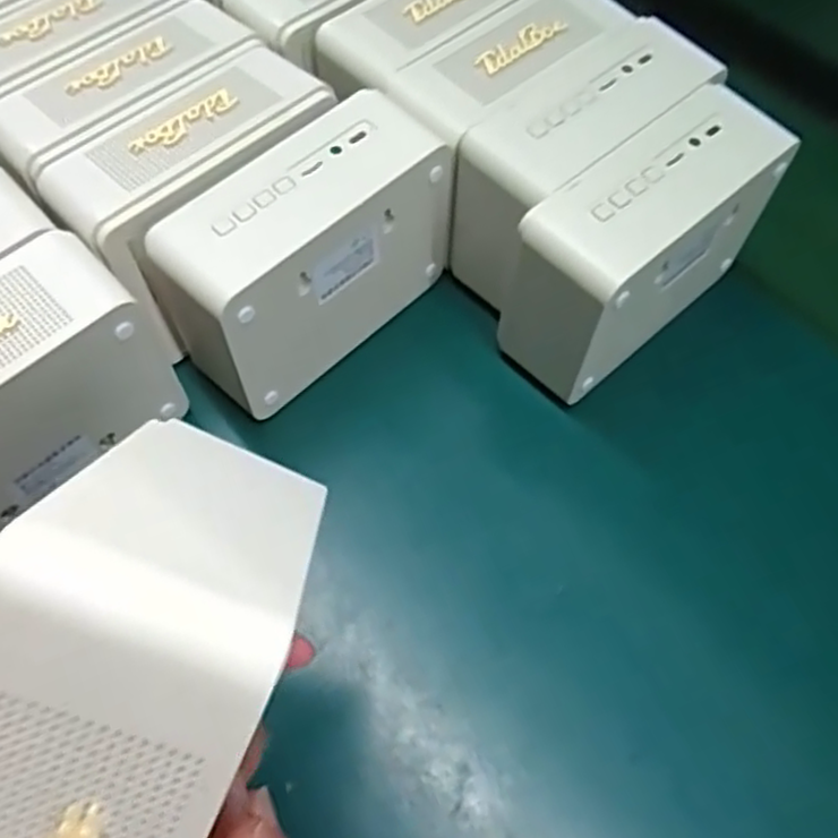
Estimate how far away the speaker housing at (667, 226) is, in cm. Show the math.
Edge pixels: (502, 351), (771, 118)
Real size ≈ 17.8 cm
Size in pixels = √((771 - 502)² + (351 - 118)²) = 356 px
Focal length ≈ 780 px
Depth = focal length × real size / size in pixels = 780 × 17.8 / 356 = 39.0 cm
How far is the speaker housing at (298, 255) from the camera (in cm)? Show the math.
Edge pixels: (186, 348), (451, 150)
Real size ≈ 16.3 cm
Size in pixels = √((451 - 186)² + (348 - 150)²) = 331 px
Depth = focal length × real size / size in pixels = 780 × 16.3 / 331 = 38.4 cm
